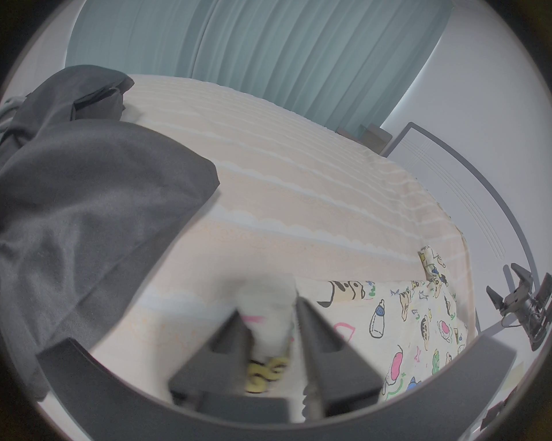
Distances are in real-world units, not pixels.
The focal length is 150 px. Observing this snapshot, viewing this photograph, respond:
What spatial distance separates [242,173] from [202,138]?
94 mm

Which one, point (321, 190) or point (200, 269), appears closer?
point (200, 269)

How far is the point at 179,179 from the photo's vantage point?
8.8 cm

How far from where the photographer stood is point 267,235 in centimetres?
12.8

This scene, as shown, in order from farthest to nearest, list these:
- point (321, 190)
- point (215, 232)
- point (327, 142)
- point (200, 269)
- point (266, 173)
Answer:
point (327, 142) → point (321, 190) → point (266, 173) → point (215, 232) → point (200, 269)

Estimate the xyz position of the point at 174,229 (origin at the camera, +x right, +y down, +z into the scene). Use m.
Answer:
(-0.066, 0.006, 0.085)

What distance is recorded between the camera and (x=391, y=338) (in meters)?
0.100

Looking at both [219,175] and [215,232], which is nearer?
[215,232]

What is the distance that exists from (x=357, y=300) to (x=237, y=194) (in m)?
0.151

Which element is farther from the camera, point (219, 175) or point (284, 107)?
point (284, 107)

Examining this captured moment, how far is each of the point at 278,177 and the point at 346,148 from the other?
2.092 feet

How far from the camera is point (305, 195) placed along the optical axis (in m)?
0.196

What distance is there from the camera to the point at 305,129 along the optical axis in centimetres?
51.8

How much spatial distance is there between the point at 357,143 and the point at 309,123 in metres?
0.406

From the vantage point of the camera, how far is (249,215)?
5.32 inches

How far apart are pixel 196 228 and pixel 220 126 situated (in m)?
0.228

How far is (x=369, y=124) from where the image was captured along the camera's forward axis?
1169 mm

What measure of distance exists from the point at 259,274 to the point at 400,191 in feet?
2.336

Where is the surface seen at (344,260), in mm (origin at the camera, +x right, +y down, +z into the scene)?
(70, 41, 143)

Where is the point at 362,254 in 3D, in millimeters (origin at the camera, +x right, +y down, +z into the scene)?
(106, 41, 165)

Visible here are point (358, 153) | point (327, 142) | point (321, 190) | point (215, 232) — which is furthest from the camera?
point (358, 153)

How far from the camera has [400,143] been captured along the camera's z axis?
927 millimetres

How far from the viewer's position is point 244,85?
0.858 m
